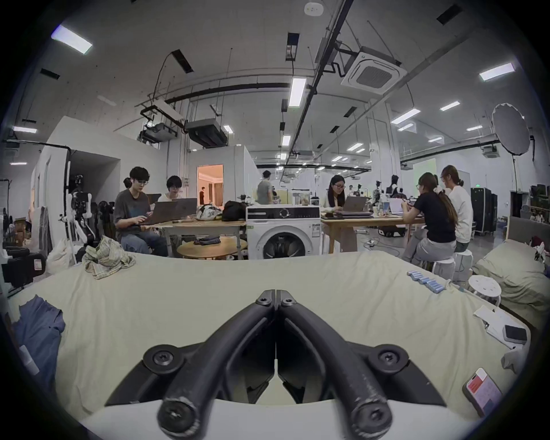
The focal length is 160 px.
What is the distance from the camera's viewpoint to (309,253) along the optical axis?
1290 mm

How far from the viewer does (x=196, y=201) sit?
1.641 meters

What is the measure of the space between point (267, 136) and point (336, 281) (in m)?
8.072

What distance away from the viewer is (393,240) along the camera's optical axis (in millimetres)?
3102

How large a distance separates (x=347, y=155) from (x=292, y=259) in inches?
320.86

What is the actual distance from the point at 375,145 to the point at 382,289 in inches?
269.52

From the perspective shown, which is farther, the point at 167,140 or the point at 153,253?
the point at 167,140

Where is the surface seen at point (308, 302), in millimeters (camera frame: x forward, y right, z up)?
(462, 104, -259)

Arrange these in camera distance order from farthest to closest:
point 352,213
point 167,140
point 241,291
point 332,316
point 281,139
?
1. point 281,139
2. point 167,140
3. point 352,213
4. point 241,291
5. point 332,316

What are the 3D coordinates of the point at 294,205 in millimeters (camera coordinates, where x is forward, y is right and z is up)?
(1253, 155, 116)

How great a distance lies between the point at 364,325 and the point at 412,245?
1.411 m

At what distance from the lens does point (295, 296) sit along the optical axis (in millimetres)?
509

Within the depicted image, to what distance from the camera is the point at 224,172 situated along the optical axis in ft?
19.171

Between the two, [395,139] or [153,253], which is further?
[395,139]

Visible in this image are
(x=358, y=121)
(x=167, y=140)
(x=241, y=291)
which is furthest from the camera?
(x=358, y=121)

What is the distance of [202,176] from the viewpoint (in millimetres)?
6163

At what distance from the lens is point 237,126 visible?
6.921 meters

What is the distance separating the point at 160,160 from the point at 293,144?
18.656 feet

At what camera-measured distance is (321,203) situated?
2.029 meters

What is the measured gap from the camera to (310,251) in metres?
1.286

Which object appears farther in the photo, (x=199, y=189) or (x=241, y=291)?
(x=199, y=189)

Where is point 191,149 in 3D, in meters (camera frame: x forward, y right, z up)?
(5.744, -3.446, 2.917)

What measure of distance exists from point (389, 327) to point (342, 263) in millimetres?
480
